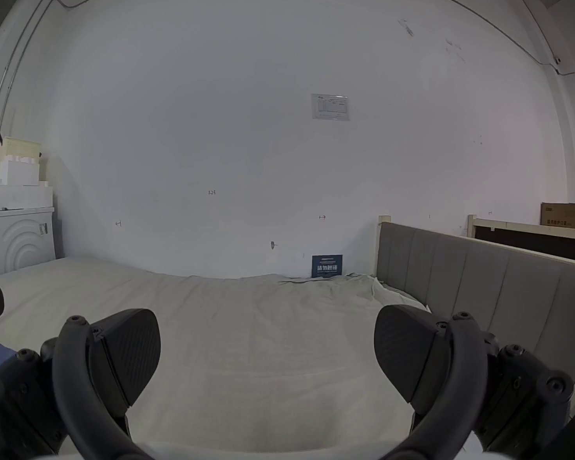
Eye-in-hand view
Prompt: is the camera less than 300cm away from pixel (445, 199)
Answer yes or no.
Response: yes

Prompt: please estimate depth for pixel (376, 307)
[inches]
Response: 31.0in

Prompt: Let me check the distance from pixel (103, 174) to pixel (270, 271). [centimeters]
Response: 124.2cm

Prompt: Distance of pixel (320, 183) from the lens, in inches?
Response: 47.5in

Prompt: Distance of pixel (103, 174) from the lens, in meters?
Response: 1.085m

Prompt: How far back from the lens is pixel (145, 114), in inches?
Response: 41.6in

